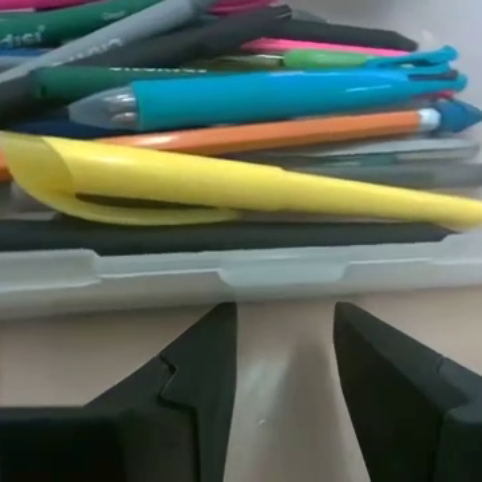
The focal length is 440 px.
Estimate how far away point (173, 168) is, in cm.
10.6
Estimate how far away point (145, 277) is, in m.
0.107
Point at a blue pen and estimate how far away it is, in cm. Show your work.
Pixel: (265, 95)
Edge pixels: (265, 73), (270, 121)
Span in the image = sqrt((270 - 265)^2 + (121 - 73)^2) = 48 px
Real span ≈ 1.3 cm
Distance = focal length * real span / span in the image = 440 * 1.3 / 48 = 11.9 cm
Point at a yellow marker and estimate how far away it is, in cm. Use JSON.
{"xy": [60, 168], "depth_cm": 9.7}
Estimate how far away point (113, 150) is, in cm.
10.1
